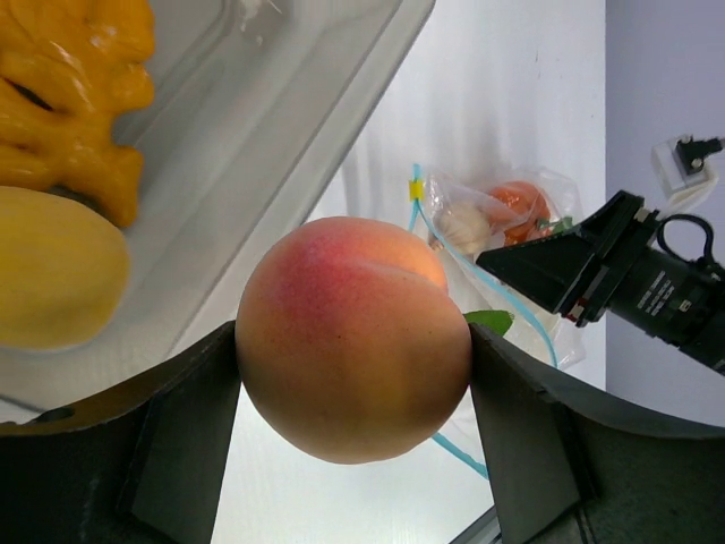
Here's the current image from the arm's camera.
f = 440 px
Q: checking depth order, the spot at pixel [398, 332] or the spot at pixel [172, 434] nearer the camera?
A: The spot at pixel [172, 434]
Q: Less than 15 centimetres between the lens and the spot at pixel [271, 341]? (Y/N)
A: Y
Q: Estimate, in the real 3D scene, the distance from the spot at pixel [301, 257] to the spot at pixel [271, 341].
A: Roughly 2.4 centimetres
